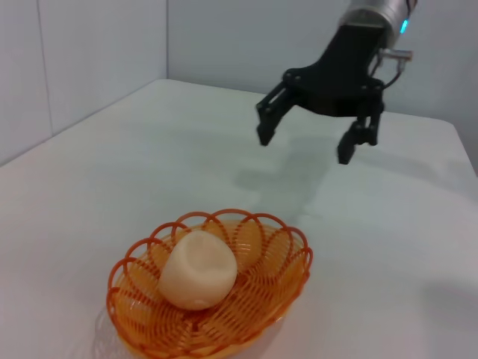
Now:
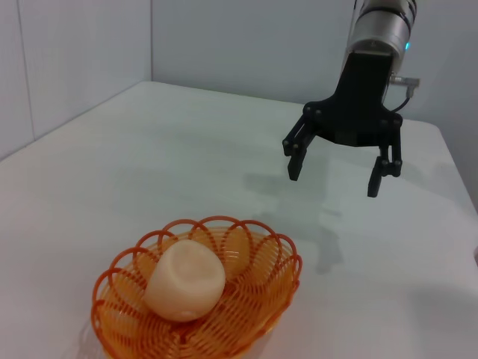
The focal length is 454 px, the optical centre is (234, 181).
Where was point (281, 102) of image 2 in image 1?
hidden
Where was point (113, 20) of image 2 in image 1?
[129, 19]
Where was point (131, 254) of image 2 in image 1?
[145, 245]
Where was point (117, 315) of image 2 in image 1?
[132, 303]
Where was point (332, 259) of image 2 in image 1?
[343, 254]
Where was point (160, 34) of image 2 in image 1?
[174, 33]
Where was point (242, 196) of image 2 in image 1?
[254, 191]
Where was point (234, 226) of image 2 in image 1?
[247, 219]
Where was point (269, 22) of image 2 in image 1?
[282, 20]
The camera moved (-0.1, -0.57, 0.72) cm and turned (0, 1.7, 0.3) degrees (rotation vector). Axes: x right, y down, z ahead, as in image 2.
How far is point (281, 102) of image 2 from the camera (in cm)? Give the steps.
Same point in image 1: hidden, so can't triangulate
Estimated depth ≈ 90.9 cm
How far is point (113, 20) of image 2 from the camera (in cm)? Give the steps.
Same point in image 1: (129, 19)
Lens distortion: small
Without the rotation = (129, 19) rotated by (0, -1.7, -0.3) degrees = (114, 18)
Parallax in y = 18 - 20 = -2 px, too small to triangulate
Estimated depth ≈ 78.1 cm
